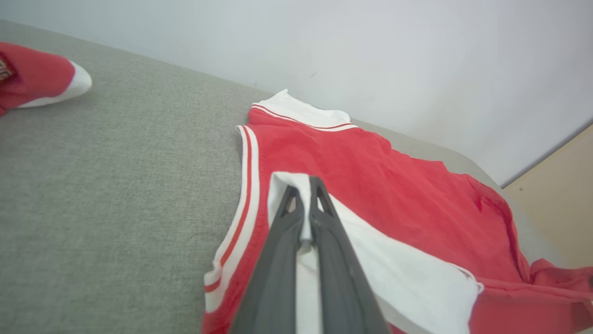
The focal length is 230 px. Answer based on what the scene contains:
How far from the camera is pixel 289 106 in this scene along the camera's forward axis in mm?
327

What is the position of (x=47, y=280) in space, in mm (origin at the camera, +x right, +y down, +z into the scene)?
(-116, 56, 99)

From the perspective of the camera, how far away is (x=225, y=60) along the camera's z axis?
0.461 m

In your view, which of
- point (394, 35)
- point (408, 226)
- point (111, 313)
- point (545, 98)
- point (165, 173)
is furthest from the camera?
point (545, 98)

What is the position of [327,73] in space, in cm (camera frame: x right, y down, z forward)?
(7.6, -20.4, 53.1)

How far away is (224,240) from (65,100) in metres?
0.172

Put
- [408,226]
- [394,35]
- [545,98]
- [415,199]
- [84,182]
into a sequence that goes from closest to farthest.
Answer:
[84,182] < [408,226] < [415,199] < [394,35] < [545,98]

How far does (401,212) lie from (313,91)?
39.7 centimetres

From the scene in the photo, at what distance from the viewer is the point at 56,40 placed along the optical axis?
9.69 inches

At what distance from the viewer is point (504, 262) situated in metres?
0.262

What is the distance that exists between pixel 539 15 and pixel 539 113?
0.456 meters

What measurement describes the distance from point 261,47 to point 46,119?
15.04 inches

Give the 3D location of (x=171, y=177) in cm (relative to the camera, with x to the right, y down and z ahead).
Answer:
(-8.9, 1.2, 16.2)

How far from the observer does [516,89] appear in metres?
0.705

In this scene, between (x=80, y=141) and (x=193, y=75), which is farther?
(x=193, y=75)

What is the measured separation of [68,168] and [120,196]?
0.038m

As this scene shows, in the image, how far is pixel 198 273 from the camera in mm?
128

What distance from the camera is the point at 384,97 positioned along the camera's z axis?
615mm

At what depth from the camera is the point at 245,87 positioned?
0.344 meters

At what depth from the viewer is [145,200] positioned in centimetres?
14.3

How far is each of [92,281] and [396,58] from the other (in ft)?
2.080

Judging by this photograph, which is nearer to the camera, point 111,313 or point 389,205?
point 111,313

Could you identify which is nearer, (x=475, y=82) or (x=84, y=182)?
(x=84, y=182)
